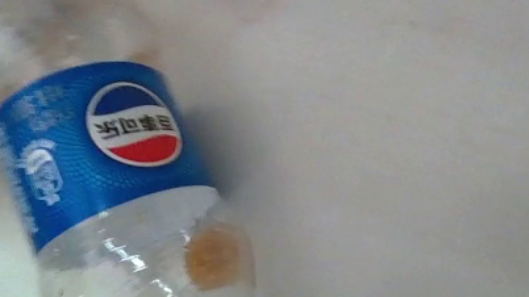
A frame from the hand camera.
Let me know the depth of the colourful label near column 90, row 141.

13.8 centimeters

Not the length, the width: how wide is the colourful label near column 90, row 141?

5.1 centimeters

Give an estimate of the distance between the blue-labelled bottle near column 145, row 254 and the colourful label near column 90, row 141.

3.4 centimeters

